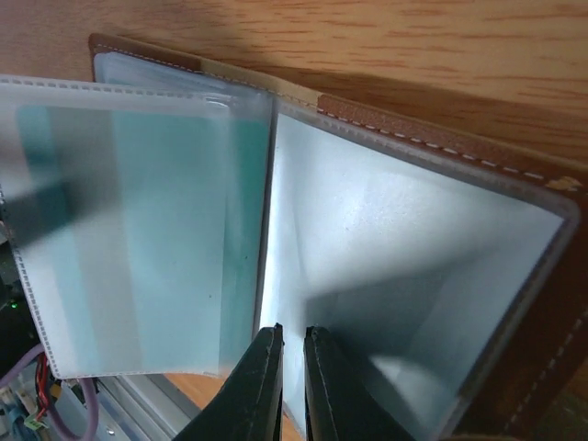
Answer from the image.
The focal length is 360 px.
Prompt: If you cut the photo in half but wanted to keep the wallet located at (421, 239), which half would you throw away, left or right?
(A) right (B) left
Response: B

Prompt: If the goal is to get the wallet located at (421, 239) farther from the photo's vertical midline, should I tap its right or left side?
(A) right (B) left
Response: B

